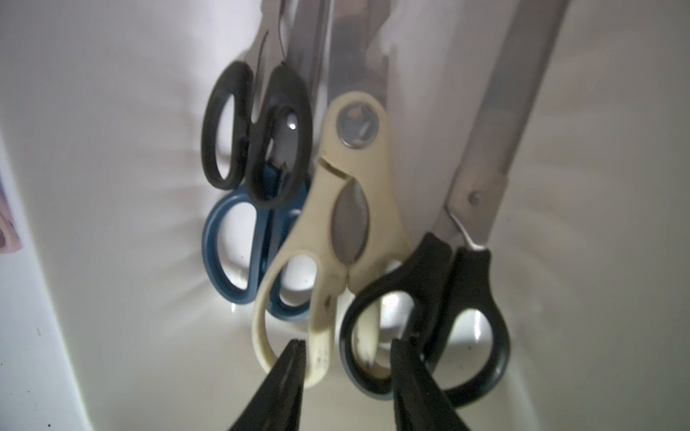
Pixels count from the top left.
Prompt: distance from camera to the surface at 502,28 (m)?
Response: 0.083 metres

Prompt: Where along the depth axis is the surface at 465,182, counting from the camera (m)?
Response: 0.096 metres

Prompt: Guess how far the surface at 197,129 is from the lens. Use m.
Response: 0.111 metres

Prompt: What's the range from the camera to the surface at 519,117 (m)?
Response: 0.087 metres

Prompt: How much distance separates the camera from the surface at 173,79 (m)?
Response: 0.098 metres

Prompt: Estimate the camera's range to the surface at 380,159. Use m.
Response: 0.091 metres

